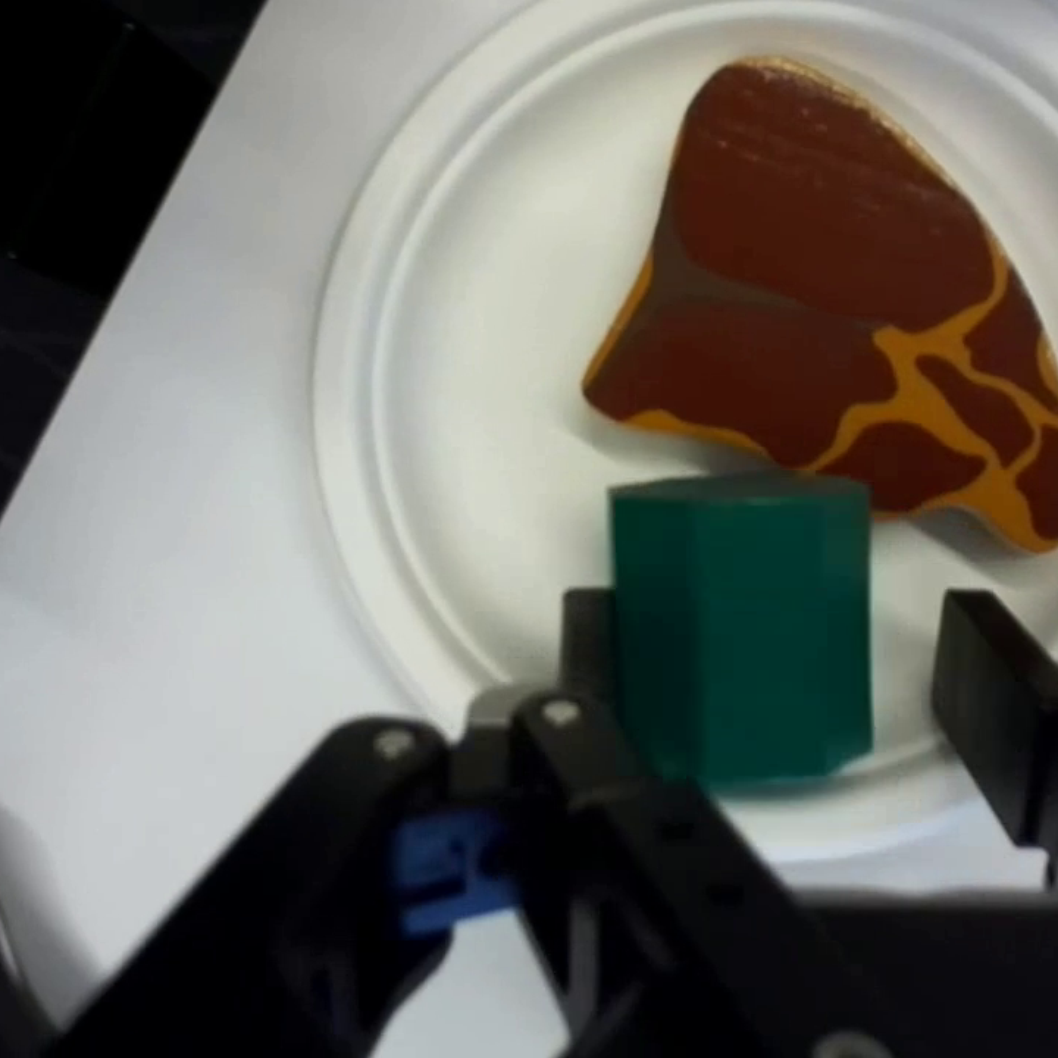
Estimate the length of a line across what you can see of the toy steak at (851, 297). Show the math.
Real size ≈ 6.9 cm
Edges: (655, 227), (1056, 371)
Apparent size = sqrt((1056 - 655)^2 + (371 - 227)^2) = 426 px
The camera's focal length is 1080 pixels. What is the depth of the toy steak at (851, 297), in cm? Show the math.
Distance from the camera = focal length * real size / apparent size = 1080 * 6.9 / 426 = 17.5 cm
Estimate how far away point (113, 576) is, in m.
0.200
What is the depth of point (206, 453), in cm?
19.8
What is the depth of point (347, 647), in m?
0.195
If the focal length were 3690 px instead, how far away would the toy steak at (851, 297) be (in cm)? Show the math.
Distance from the camera = focal length * real size / apparent size = 3690 * 6.9 / 426 = 59.8 cm
